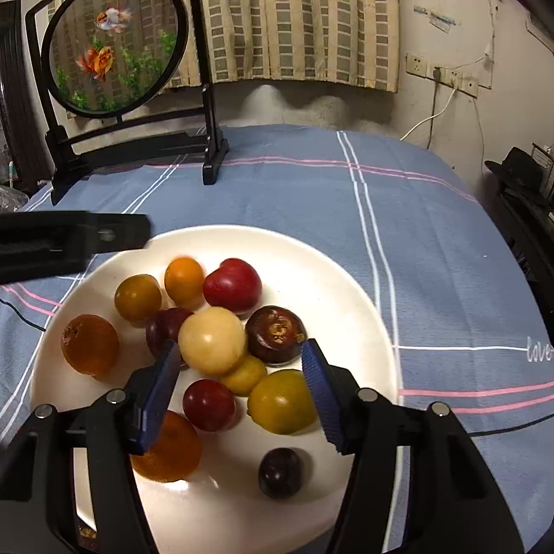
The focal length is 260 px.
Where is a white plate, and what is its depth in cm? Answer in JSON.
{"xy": [331, 289], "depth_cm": 18.6}
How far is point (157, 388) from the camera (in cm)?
8.3
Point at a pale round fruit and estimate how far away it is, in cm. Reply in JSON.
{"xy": [211, 339], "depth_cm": 14.2}
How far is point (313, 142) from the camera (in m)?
0.417
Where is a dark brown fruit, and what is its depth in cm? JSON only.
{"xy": [275, 334], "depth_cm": 16.4}
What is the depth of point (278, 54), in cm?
62.7
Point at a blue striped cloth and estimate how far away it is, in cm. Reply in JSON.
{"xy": [331, 187], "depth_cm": 30.9}
